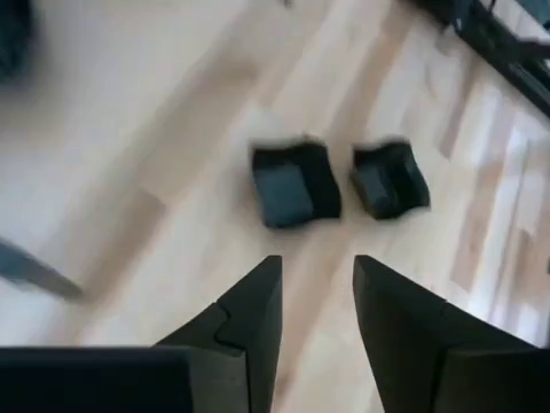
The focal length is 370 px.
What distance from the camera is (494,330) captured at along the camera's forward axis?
0.205ft

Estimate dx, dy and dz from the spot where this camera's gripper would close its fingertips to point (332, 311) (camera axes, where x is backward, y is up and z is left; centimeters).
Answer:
(-26.8, -8.7, -4.6)

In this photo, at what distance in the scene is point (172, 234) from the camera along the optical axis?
34.0 centimetres

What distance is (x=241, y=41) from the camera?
1.375 feet

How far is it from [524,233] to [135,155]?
524 millimetres

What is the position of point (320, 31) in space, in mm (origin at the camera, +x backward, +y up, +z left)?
(-468, 221, -58)

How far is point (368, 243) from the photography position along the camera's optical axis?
41.4 centimetres

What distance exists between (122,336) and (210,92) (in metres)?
0.247

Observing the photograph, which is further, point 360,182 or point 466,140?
point 466,140

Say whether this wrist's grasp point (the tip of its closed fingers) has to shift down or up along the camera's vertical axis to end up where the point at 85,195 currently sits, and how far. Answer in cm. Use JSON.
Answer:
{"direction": "up", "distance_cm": 2.9}

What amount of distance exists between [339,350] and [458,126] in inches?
14.23

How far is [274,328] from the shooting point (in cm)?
8.4

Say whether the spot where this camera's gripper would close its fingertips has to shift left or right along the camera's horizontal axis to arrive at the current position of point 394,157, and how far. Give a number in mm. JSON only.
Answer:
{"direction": "right", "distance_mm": 122}

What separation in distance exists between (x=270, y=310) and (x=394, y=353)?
0.090ft

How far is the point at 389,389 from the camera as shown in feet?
0.264

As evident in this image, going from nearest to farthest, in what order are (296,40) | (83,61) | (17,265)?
1. (17,265)
2. (83,61)
3. (296,40)

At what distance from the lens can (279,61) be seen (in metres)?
0.433

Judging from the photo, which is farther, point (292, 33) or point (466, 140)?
point (466, 140)

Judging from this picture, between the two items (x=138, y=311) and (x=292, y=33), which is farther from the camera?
(x=292, y=33)

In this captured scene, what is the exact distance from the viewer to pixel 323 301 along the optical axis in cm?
37.6

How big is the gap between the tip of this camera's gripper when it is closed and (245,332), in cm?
5.0

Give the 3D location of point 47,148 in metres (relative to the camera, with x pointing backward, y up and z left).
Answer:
(-0.319, 0.049, 0.192)

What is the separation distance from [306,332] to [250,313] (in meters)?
0.312

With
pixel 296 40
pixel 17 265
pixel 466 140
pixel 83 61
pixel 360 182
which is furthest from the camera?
pixel 466 140

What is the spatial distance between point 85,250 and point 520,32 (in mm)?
747

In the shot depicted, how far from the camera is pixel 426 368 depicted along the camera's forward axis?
0.062 metres

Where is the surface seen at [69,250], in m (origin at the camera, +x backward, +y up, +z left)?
(-0.306, -0.036, 0.168)
